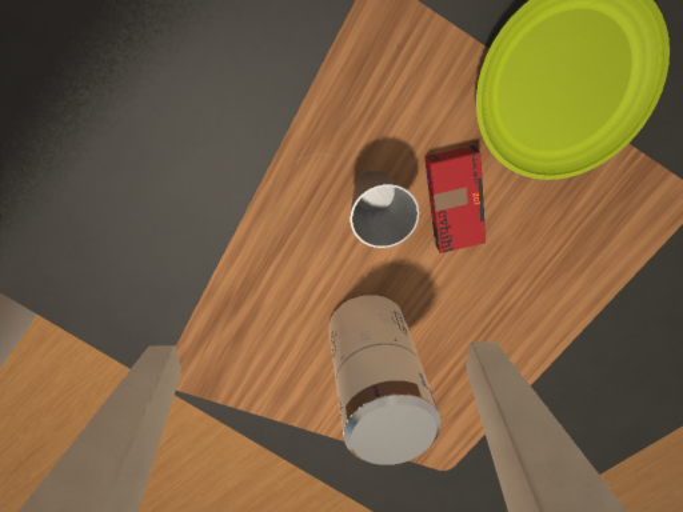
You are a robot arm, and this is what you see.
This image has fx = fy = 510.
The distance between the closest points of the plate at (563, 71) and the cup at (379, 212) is 7 centimeters.
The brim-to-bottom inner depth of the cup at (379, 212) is 4 centimeters.
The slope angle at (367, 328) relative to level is 90 degrees.
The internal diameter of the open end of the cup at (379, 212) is 4 centimeters.
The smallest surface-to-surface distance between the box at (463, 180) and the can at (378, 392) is 6 centimeters.
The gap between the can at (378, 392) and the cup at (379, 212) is 7 centimeters.
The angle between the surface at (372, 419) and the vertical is 88 degrees.
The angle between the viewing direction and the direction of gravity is 31 degrees.
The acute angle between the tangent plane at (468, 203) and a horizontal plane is 0 degrees.
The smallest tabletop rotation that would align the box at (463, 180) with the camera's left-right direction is 79 degrees.
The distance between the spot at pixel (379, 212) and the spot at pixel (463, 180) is 6 centimeters.
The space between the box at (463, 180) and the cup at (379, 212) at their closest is 2 centimeters.
